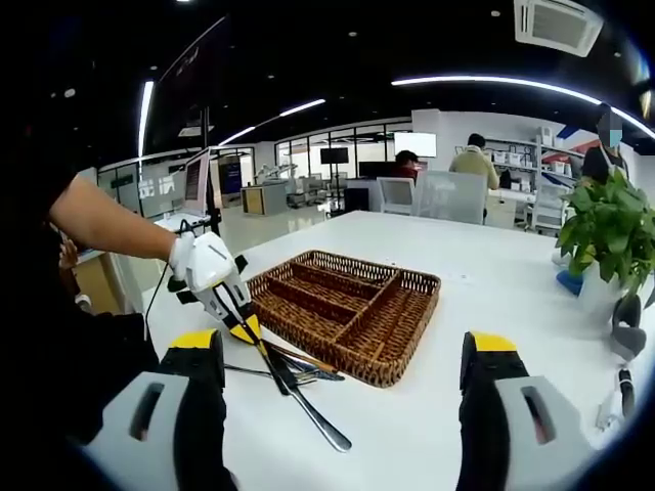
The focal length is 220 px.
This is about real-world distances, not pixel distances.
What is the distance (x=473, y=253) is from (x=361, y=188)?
4.389m

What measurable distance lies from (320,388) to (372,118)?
5.920 m

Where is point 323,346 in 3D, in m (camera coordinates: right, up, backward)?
(-0.021, -0.151, -0.276)

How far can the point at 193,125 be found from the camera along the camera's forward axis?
12.672 ft

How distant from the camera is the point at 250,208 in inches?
211.83

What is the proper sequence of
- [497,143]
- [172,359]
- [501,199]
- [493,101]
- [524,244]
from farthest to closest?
[497,143], [493,101], [501,199], [524,244], [172,359]

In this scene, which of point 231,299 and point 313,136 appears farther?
point 313,136

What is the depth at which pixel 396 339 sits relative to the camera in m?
0.319

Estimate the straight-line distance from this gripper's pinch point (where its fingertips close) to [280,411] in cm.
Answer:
18.9

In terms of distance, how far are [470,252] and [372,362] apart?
58.4 cm

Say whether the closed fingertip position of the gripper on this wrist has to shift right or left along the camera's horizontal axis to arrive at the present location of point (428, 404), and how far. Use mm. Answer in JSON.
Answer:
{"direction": "right", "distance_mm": 101}

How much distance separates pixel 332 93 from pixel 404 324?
4663 millimetres

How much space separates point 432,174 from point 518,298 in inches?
40.08

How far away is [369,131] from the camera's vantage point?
16.907ft

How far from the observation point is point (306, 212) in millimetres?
5349

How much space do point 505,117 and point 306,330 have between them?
19.026 feet

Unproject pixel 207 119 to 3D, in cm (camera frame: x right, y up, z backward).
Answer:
(-55.4, 50.2, -68.1)

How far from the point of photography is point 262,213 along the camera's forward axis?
5.205m

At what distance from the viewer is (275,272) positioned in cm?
49.9

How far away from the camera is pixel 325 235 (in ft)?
2.863

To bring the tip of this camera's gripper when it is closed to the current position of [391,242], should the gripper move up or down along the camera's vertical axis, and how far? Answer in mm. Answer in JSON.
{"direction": "up", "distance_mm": 39}

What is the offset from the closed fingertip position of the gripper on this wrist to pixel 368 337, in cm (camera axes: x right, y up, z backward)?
(3.8, -10.9, -20.3)

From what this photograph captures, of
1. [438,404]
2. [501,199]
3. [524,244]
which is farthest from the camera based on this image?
[501,199]

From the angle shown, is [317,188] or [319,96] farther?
[317,188]

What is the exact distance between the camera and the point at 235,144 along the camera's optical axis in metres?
5.409

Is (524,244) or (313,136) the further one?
(313,136)

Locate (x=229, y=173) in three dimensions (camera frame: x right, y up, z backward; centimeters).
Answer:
(-317.3, 189.1, -551.0)
